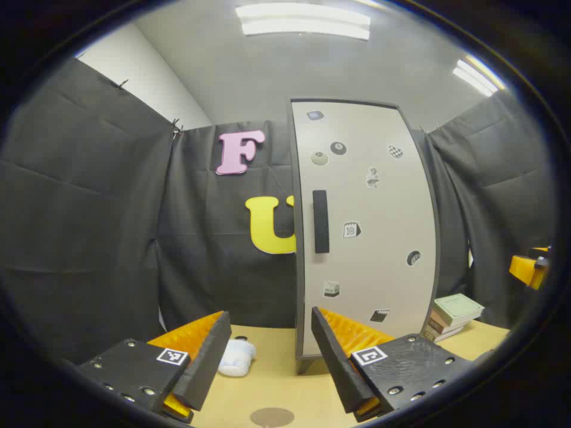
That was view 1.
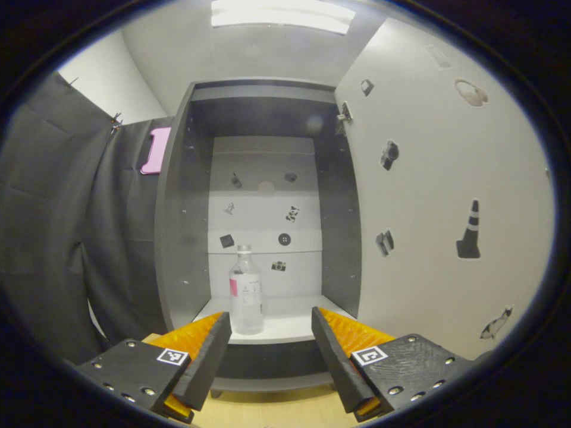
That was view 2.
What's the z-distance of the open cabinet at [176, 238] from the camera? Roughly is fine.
336 mm
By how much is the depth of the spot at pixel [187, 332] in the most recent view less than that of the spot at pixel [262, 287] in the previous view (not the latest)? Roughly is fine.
920 mm
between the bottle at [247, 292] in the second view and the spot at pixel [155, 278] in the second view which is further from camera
the spot at pixel [155, 278] in the second view
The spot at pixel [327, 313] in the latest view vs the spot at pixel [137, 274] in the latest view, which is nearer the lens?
the spot at pixel [327, 313] in the latest view
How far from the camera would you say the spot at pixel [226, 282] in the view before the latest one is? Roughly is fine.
1010 mm
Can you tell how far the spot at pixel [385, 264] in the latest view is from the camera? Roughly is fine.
266 mm
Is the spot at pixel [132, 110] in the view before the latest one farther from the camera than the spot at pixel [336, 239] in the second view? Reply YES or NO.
YES
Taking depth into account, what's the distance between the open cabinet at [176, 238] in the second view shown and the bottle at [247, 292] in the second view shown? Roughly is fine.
186 mm
